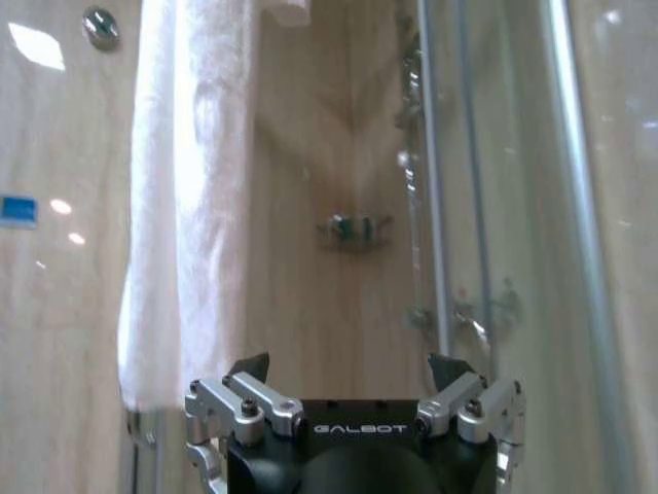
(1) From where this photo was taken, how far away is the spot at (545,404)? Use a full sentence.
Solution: The range from the camera to the spot at (545,404) is 793 millimeters.
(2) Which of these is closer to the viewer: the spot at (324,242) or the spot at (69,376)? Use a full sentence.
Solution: Depth-wise, of the spot at (324,242) and the spot at (69,376), the nearer is the spot at (69,376).
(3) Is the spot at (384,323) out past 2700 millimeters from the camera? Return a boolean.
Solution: false
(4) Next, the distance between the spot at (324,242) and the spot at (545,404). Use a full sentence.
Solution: The spot at (324,242) and the spot at (545,404) are 855 millimeters apart.
